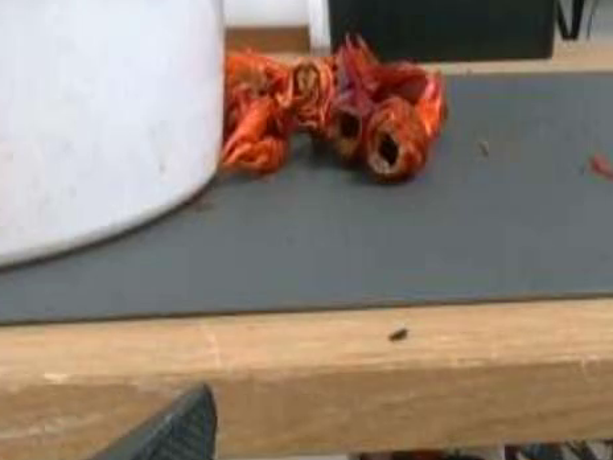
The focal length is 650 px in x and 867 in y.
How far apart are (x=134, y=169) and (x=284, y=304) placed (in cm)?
8.7

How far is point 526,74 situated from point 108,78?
411mm

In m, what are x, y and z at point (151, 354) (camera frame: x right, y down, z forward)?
(-0.043, 0.027, 0.189)

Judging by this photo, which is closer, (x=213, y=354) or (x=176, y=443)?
(x=176, y=443)

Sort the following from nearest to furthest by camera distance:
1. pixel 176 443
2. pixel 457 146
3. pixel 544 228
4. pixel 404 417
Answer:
pixel 176 443, pixel 404 417, pixel 544 228, pixel 457 146

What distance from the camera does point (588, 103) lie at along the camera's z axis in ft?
1.426

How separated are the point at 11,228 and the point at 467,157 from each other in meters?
0.203

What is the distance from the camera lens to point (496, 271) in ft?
0.685

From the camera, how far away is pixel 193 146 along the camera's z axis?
0.934 feet

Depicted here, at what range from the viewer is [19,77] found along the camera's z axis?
227 millimetres

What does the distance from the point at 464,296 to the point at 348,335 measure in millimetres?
39

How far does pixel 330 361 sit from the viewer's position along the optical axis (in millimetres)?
175

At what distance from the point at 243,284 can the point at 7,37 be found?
0.090m

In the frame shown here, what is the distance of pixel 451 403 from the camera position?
17.0cm

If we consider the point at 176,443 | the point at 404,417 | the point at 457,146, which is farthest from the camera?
the point at 457,146

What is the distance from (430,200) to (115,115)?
124 millimetres

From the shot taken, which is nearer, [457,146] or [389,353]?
[389,353]

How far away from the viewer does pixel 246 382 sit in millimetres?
177

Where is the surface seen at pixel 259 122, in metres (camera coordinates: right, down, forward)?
(-0.021, -0.037, 0.321)

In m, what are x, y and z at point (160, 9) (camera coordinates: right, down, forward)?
(-0.051, -0.059, 0.253)

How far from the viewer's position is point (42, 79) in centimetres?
23.1

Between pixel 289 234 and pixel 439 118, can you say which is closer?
pixel 289 234

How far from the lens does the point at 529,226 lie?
0.791ft
